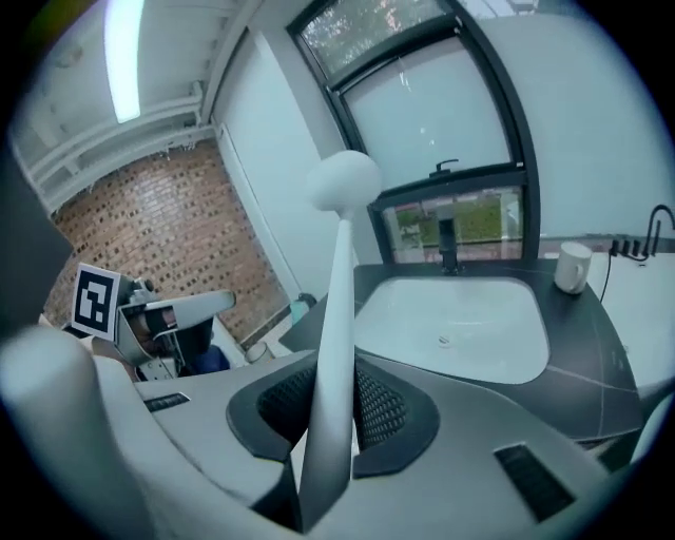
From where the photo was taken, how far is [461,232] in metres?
1.187

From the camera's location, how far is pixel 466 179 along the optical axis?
0.888 m

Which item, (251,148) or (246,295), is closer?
(251,148)

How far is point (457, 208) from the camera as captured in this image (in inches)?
43.61

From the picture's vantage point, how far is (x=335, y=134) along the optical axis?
1.186 metres

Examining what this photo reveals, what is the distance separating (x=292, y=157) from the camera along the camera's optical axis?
126.9 cm

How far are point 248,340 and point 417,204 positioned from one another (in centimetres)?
333.0

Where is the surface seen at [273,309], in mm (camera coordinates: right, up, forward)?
(-1249, -795, 3005)

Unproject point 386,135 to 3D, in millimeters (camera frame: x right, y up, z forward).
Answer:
(433, 1161, 1103)

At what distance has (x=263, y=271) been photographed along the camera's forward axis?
2807 millimetres

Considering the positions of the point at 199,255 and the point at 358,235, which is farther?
the point at 199,255

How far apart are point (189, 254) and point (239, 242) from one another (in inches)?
32.87

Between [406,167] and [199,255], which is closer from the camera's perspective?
[406,167]

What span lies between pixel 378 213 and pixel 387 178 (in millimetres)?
350

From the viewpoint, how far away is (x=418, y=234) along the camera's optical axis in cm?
145.4

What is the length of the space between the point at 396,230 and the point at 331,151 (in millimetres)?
978

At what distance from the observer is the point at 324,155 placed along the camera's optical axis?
1.121 m

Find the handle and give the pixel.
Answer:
(335,307)
